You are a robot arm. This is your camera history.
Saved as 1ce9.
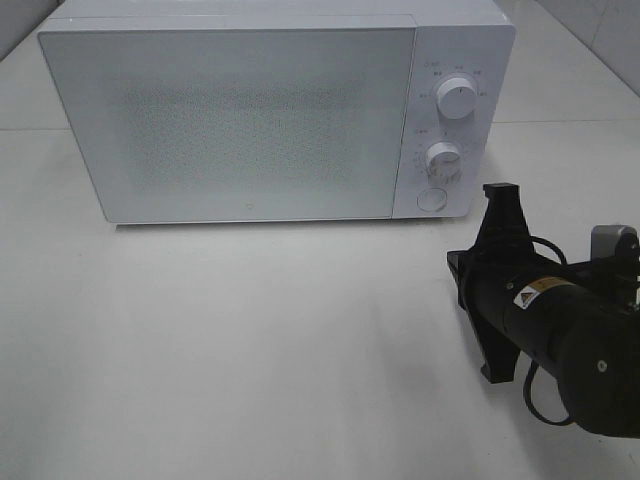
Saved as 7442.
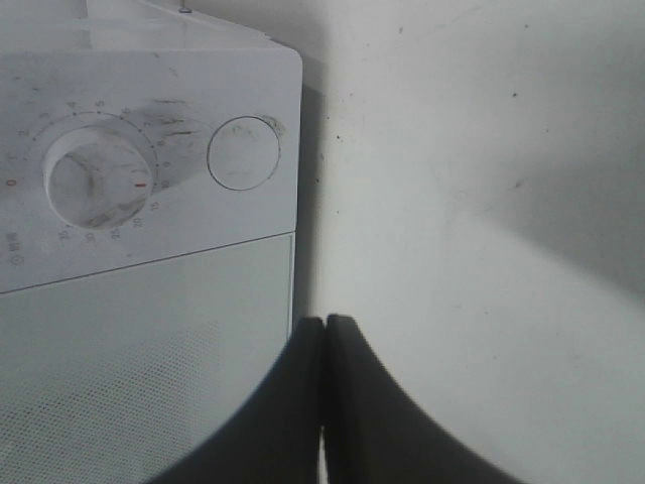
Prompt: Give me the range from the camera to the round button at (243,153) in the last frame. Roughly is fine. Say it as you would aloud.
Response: twenty-three centimetres

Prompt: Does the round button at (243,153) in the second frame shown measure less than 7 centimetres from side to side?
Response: yes

